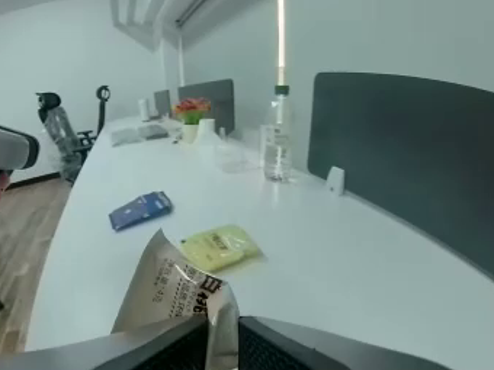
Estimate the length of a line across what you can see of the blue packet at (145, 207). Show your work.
Real size ≈ 11.5 cm
Endpoints: (111, 220), (168, 199)
Apparent size = √((168 − 111)² + (220 − 199)²) = 61 px
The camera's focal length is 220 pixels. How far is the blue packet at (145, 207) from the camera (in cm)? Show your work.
Depth = focal length × real size / apparent size = 220 × 11.5 / 61 = 41.5 cm
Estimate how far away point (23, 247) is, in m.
1.463
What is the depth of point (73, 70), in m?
2.309
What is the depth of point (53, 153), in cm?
162.1
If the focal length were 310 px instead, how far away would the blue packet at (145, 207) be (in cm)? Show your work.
Depth = focal length × real size / apparent size = 310 × 11.5 / 61 = 58.4 cm
